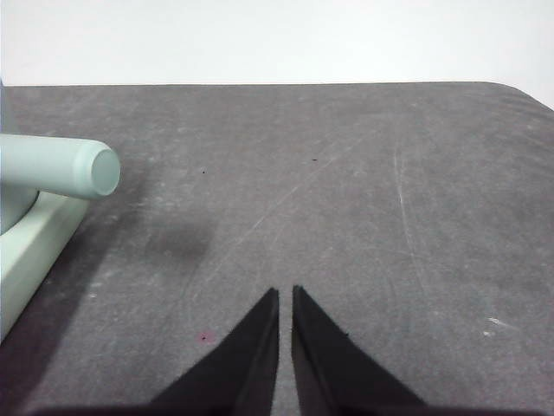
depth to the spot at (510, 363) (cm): 24
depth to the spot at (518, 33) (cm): 66
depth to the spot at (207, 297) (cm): 28
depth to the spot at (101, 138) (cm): 49
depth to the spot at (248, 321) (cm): 10
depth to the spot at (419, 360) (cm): 24
